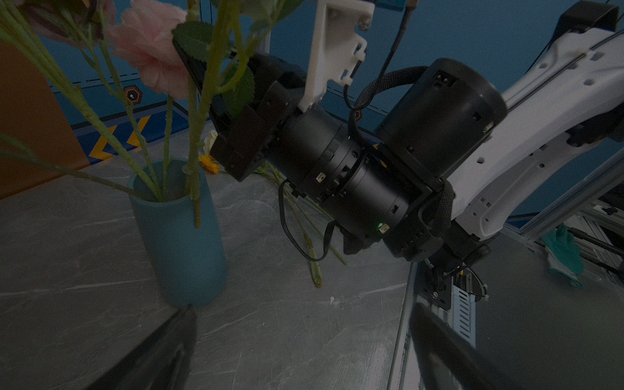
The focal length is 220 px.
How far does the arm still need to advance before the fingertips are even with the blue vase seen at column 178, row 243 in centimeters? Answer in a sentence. In the pointing direction, the distance still to close between the jaws and the blue vase seen at column 178, row 243 is 13.4 cm.
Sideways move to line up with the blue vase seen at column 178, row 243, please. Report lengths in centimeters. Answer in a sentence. The sideways correction needed to align the end effector with the blue vase seen at column 178, row 243 is 13.7 cm left.
